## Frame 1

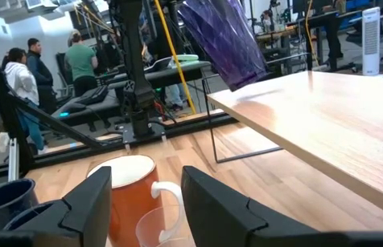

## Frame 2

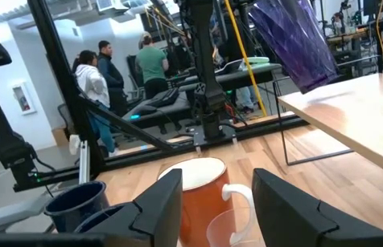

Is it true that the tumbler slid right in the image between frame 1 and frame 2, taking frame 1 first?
Yes.

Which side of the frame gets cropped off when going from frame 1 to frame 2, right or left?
Right.

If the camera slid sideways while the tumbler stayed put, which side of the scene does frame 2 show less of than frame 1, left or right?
Right.

